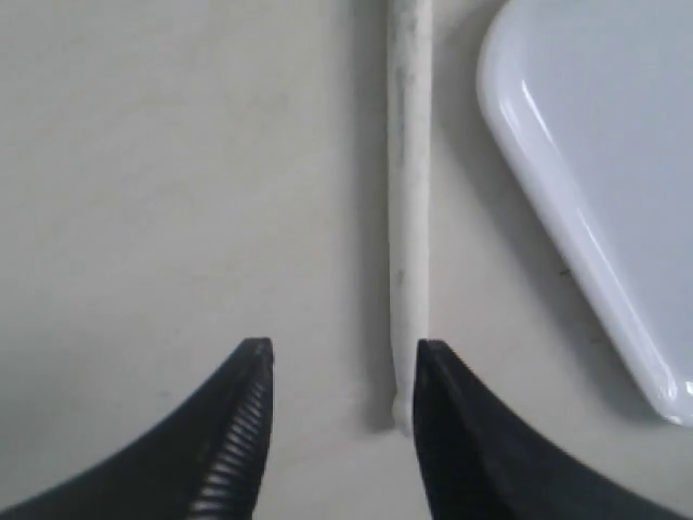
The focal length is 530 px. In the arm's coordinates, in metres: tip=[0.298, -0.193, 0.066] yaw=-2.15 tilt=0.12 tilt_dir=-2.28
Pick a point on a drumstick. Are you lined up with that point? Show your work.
Drumstick: at (409, 26)
Spot straight below the gripper: (324, 245)
Offset right in the picture ≈ 0.028 m
Offset up in the picture ≈ 0.073 m
Picture right, in the arm's axes = (cos(yaw), sin(yaw)) = (cos(-2.15), sin(-2.15)) = (-0.547, -0.837)
Picture up, in the arm's axes = (-sin(yaw), cos(yaw)) = (0.837, -0.547)
Move = offset right * picture right + offset up * picture up = 0.028 * (-0.547, -0.837) + 0.073 * (0.837, -0.547) = (0.046, -0.063) m
Goal = tip + move = (0.298, -0.193) + (0.046, -0.063) = (0.344, -0.256) m
Distance to move = sqrt(0.046^2 + (-0.063)^2) = 0.078 m
Lined up (within 0.02 m)? 0.078 >= 0.02, so no
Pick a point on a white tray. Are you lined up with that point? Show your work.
White tray: at (586, 80)
Spot straight below the gripper: (324, 245)
Offset right in the picture ≈ 0.088 m
Offset up in the picture ≈ 0.057 m
Picture right, in the arm's axes = (cos(yaw), sin(yaw)) = (cos(-2.15), sin(-2.15)) = (-0.547, -0.837)
Picture up, in the arm's axes = (-sin(yaw), cos(yaw)) = (0.837, -0.547)
Move = offset right * picture right + offset up * picture up = 0.088 * (-0.547, -0.837) + 0.057 * (0.837, -0.547) = (0.000, -0.105) m
Goal = tip + move = (0.298, -0.193) + (0.000, -0.105) = (0.298, -0.298) m
Distance to move = sqrt(0.000^2 + (-0.105)^2) = 0.105 m
Lined up (within 0.02 m)? 0.105 >= 0.02, so no
